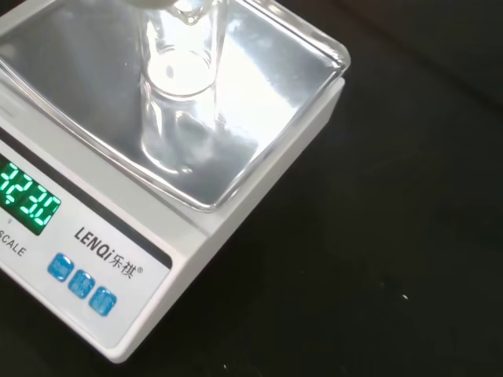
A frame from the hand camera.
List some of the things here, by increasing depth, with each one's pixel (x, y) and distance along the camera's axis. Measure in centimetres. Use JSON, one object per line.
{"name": "white digital scale", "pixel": [105, 234], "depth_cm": 27.6}
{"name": "clear glass beaker", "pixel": [182, 41], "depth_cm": 31.2}

